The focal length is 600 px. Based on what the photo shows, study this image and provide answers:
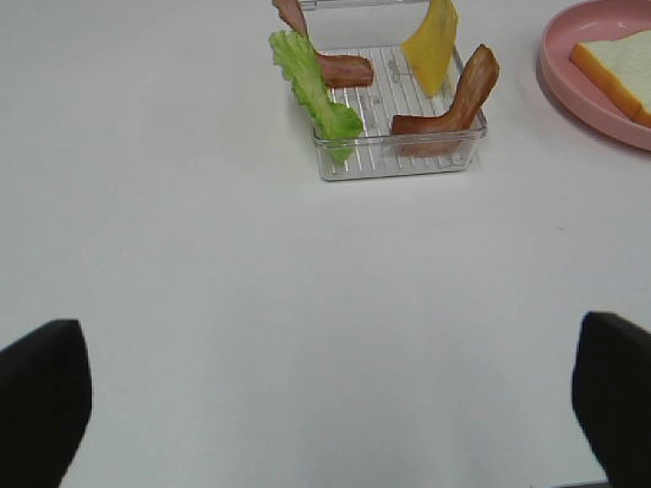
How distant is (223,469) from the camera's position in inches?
13.75

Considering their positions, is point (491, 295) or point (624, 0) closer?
point (491, 295)

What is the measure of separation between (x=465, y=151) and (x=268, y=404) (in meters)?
0.243

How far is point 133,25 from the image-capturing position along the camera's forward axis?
0.601 m

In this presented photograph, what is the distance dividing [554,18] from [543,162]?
0.168 metres

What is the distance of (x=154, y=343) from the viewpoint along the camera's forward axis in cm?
39.4

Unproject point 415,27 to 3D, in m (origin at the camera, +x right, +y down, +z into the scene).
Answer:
(0.089, -0.214, 0.584)

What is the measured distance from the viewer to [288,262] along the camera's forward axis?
1.421ft

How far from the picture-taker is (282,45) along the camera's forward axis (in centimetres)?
45.7

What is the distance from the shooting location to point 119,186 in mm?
473

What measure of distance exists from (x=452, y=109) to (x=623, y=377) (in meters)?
0.413

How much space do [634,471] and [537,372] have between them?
295mm

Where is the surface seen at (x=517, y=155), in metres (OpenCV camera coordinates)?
(0.160, -0.074, 0.500)

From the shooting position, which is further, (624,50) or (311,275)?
(624,50)

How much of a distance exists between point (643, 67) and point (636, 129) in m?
0.091

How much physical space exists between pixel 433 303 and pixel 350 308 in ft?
0.187

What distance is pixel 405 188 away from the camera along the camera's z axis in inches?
18.77

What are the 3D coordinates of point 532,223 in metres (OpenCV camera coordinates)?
(0.157, -0.016, 0.458)

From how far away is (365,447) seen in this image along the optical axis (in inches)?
14.07

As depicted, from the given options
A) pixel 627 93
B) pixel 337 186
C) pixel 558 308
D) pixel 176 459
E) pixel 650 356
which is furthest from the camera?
pixel 627 93

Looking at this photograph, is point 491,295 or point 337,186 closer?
point 491,295

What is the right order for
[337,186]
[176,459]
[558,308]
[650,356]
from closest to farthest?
[650,356]
[176,459]
[558,308]
[337,186]

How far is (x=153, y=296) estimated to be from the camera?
414mm
